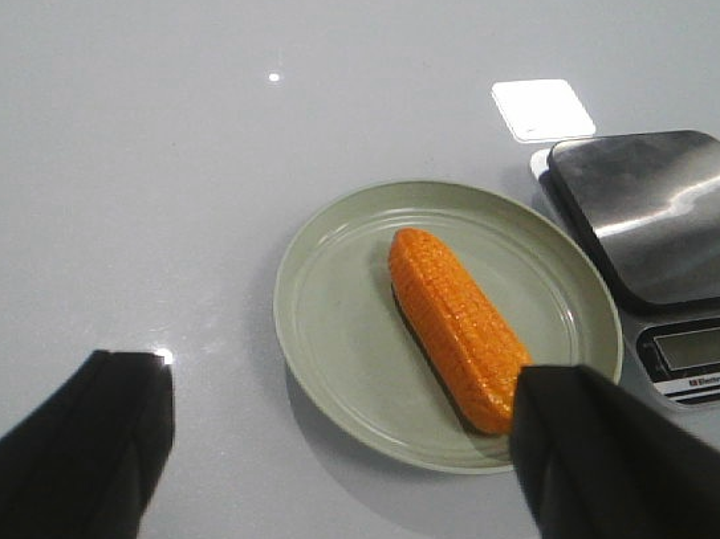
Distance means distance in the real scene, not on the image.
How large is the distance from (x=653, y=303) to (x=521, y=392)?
30.9 centimetres

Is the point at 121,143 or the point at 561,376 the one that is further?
the point at 121,143

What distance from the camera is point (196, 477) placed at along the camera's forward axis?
33.0 cm

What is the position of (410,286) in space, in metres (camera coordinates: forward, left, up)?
(0.370, -0.029, -0.010)

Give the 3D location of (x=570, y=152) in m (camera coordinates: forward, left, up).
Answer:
(0.452, -0.146, 0.081)

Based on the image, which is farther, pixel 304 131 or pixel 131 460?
pixel 304 131

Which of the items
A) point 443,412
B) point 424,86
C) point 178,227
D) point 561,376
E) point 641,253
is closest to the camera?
point 561,376

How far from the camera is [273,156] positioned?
479mm

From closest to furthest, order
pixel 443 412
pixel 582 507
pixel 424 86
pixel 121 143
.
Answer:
pixel 582 507
pixel 443 412
pixel 121 143
pixel 424 86

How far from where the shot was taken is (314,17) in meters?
0.601

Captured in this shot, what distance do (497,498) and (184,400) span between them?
0.172 metres

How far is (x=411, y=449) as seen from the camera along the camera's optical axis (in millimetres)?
337

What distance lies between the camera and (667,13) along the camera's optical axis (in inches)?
26.21

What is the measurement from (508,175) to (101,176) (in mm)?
295

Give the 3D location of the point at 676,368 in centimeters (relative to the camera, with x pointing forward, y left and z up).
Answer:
(37.0, -17.6, -5.5)

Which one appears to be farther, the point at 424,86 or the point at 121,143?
the point at 424,86

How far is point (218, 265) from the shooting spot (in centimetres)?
41.2

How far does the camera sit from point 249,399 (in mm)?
358

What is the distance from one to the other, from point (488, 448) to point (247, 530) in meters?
0.128

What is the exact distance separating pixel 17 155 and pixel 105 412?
0.431 metres

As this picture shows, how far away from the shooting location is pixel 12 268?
396 millimetres

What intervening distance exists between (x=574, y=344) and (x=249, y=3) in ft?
1.423

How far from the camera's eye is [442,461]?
0.329 meters
